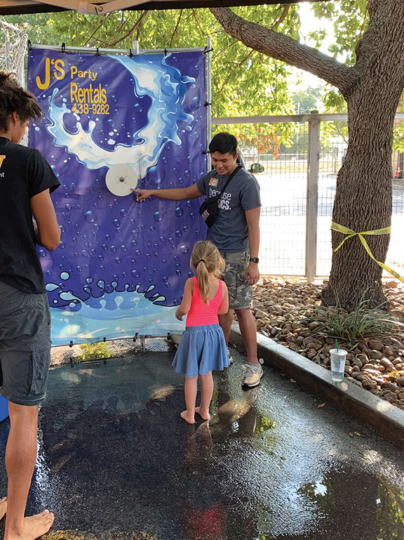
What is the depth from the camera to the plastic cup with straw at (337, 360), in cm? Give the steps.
Edges: (336, 339), (336, 381)
Physical size across the line of sight ≈ 32.5 cm
Apparent size = 381 - 339 = 42 px
Focal length ≈ 560 px
Depth = focal length * physical size / apparent size = 560 * 32.5 / 42 = 433.3 cm
